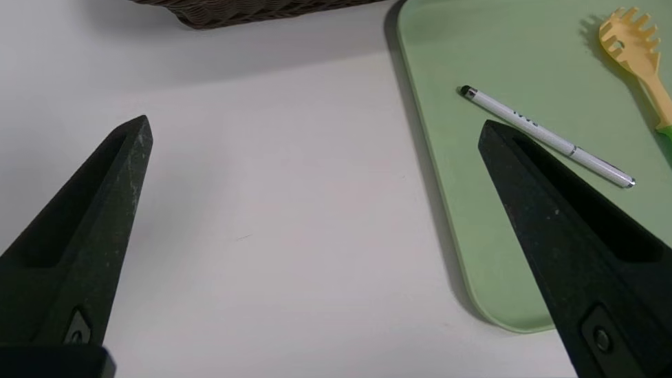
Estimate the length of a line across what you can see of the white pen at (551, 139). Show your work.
Physical size ≈ 14.2 cm
Edge pixels: (460, 88), (633, 185)
Size in the image = √((633 − 460)² + (185 − 88)²) = 198 px
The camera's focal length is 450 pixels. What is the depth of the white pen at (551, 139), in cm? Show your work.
Distance from the camera = focal length × physical size ÷ size in the image = 450 × 14.2 ÷ 198 = 32.3 cm
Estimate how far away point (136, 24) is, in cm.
37.4
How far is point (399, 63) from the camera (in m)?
0.362
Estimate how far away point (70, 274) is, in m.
0.073
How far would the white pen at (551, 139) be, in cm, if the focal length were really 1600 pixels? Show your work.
Distance from the camera = focal length × physical size ÷ size in the image = 1600 × 14.2 ÷ 198 = 114.7 cm
